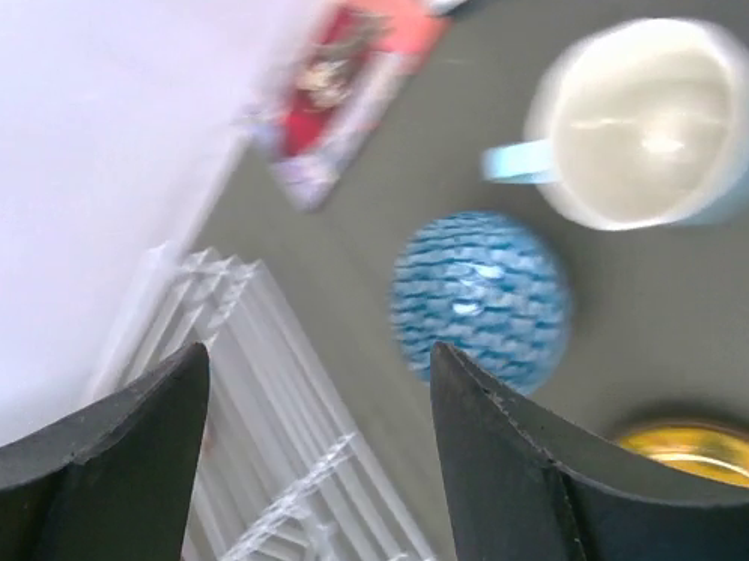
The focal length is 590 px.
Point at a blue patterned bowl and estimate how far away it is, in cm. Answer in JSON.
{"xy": [479, 283], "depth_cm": 35.5}
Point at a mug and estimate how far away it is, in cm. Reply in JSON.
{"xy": [650, 128], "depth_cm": 27.1}
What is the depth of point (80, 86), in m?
0.475
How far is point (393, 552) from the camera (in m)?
0.480
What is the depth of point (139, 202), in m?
0.610
